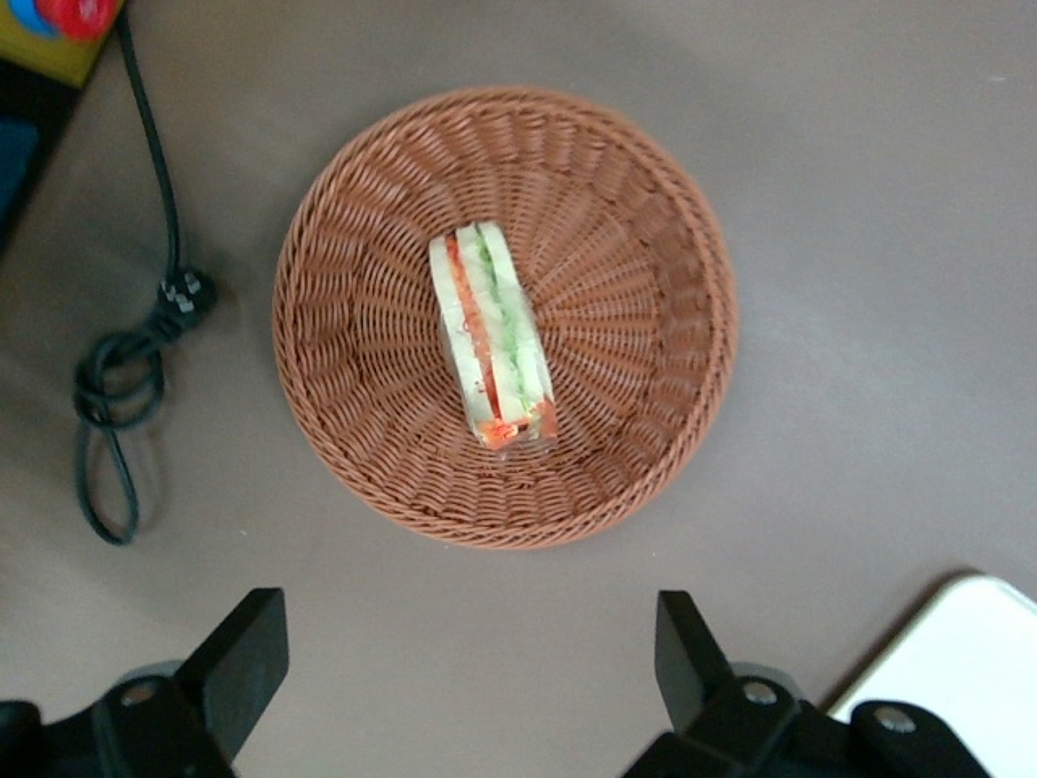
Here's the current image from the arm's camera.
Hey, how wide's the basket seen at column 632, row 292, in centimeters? Looks like 29.2cm.
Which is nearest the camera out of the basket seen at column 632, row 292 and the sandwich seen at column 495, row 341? The sandwich, by the look of it.
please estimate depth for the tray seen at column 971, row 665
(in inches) Looks like 19.3in.
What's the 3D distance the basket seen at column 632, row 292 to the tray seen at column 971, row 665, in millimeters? ~400mm
